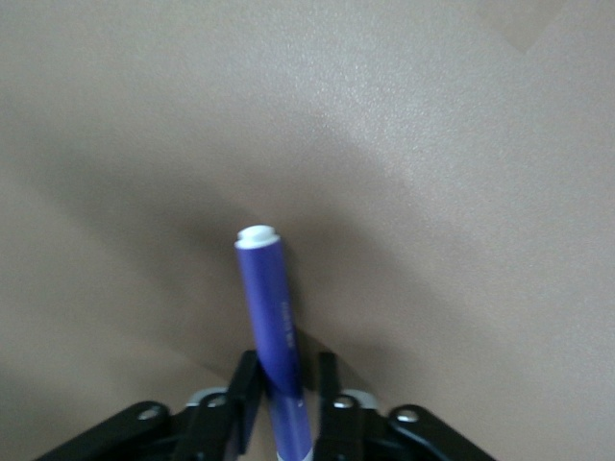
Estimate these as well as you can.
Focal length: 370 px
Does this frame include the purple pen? Yes.
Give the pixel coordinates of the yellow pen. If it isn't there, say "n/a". n/a
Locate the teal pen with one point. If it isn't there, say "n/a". n/a
